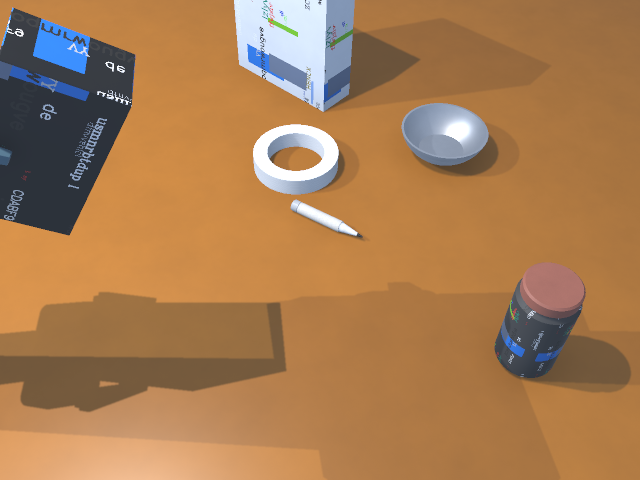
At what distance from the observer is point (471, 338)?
0.744 metres

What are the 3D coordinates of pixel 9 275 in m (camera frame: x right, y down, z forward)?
(-0.359, 0.041, 0.789)

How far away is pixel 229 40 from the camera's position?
44.21 inches

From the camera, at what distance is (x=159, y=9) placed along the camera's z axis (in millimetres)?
1183

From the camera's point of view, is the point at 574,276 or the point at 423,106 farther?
the point at 423,106

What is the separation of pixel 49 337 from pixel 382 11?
790 millimetres

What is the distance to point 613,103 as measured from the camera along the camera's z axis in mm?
1030

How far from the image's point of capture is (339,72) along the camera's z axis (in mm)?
980

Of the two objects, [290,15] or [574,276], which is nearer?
[574,276]

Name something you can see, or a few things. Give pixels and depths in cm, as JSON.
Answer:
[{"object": "jar", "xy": [539, 319], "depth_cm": 63.7}]

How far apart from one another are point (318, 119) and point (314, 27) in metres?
0.134

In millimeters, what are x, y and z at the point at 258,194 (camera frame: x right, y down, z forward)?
(-80, -59, 886)

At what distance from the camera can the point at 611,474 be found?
2.118ft

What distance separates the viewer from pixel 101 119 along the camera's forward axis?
50.4 cm

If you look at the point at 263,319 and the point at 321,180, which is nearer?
the point at 263,319

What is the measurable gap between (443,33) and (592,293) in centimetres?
55.6

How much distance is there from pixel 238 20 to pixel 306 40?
138mm

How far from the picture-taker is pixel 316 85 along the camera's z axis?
0.978 m
